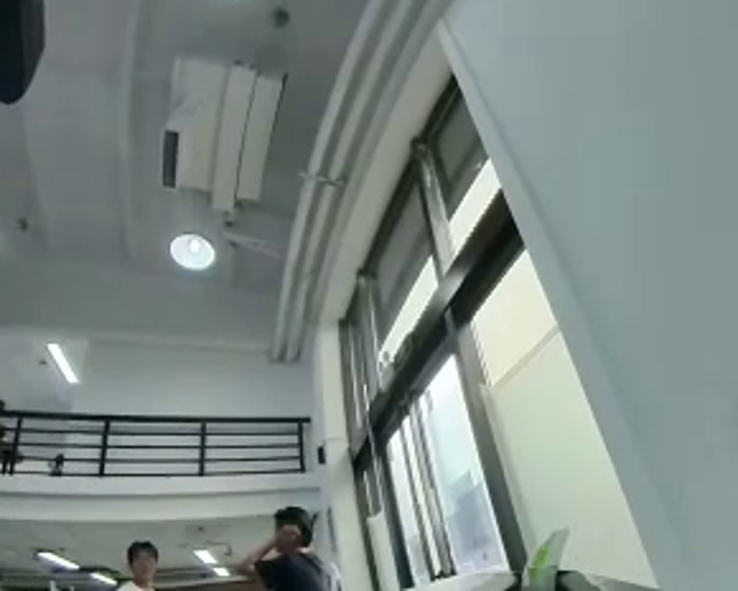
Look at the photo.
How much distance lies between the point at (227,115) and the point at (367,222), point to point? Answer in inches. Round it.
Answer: about 69 in
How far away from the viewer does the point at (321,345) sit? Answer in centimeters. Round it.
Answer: about 506 cm
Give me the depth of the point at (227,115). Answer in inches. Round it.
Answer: about 158 in
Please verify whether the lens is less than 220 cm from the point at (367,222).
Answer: no
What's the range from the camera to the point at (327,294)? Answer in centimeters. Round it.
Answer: about 491 cm
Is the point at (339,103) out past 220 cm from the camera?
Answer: yes
